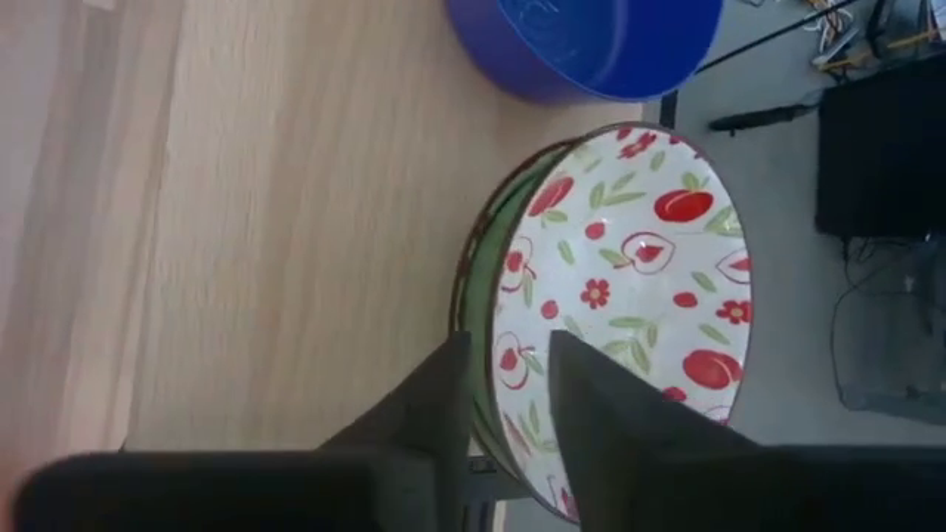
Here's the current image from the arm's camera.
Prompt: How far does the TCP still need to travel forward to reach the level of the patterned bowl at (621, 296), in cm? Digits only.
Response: 7.2

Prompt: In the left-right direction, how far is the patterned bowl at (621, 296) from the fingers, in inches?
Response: 1.8 right

